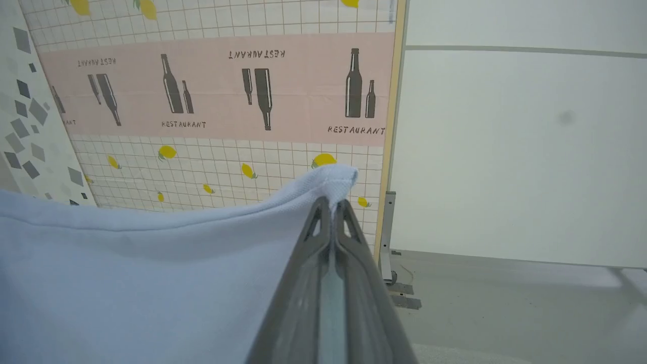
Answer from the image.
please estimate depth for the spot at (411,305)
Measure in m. 0.952 m
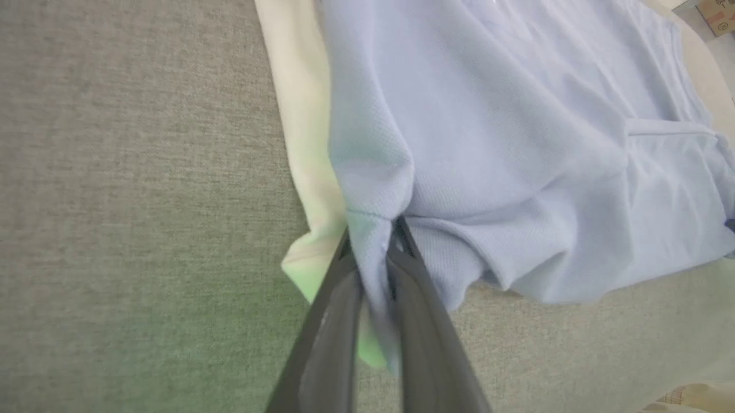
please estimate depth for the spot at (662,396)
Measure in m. 0.186 m
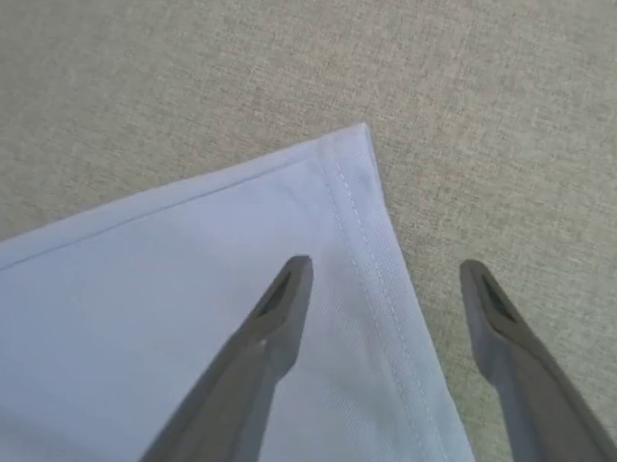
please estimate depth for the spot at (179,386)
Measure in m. 0.134 m
